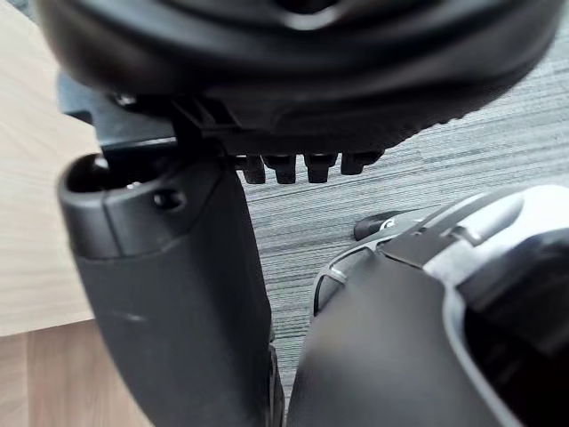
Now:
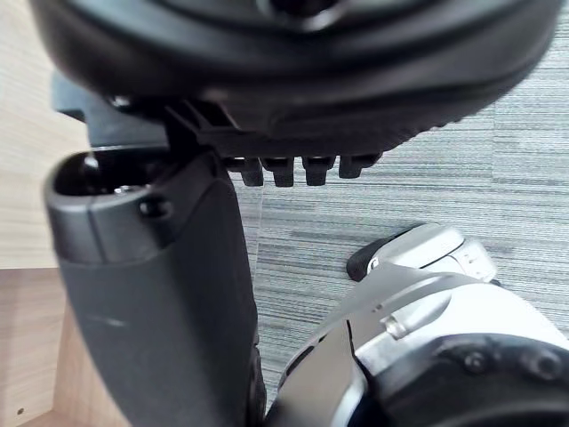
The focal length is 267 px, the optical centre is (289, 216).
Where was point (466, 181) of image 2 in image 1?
[401, 167]
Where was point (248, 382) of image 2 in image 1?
on the gripper
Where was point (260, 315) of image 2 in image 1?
hidden
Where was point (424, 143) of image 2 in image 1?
hidden
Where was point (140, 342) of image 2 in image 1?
moved
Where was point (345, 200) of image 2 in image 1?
[298, 208]
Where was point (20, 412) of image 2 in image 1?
out of view
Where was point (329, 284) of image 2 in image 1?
[301, 293]
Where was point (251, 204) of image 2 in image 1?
hidden
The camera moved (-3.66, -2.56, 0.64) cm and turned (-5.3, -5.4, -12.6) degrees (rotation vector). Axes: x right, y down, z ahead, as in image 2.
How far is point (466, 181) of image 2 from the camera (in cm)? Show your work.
Match in image 1: (401, 167)
Lens distortion: small
Corrected for the turn = (401, 167) rotated by (5.3, 5.4, 12.6) degrees = (446, 169)
Shift in x = 446 - 466 = -20 px
Pixels from centre = 446 - 289 = 157 px
Depth = (focal length * move right - pixels from centre * move ahead) / shift = (267 * (-3.66) - 157 * 0.64) / (-20) = (-977.22 - 100.48) / (-20) = -1077.7 / (-20) = 53.9 cm
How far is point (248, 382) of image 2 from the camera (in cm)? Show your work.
Match in image 1: it moves with the camera, so can't triangulate
Depth ~ 7.5 cm
